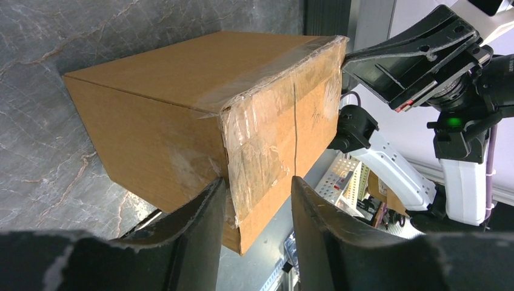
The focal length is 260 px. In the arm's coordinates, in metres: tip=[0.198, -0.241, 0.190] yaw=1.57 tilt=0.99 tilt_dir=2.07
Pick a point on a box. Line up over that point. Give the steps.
Box: at (206, 108)
Going straight down, the gripper lands at: (246, 174)
Error right in the image ≈ -0.015 m
Error up in the image ≈ 0.043 m
Image right, in the arm's axes = (cos(yaw), sin(yaw)) = (cos(1.57), sin(1.57)) = (0.001, 1.000)
Image up, in the arm's axes = (-sin(yaw), cos(yaw)) = (-1.000, 0.001)
Move = error right × image right + error up × image up = -0.015 × (0.001, 1.000) + 0.043 × (-1.000, 0.001) = (-0.043, -0.015) m
New position = tip + move = (0.198, -0.241) + (-0.043, -0.015) = (0.155, -0.256) m
Length of the move = √((-0.043)² + (-0.015)²) = 0.046 m
Lined up before the move (within 0.02 m)? 0.046 ≥ 0.02, so no
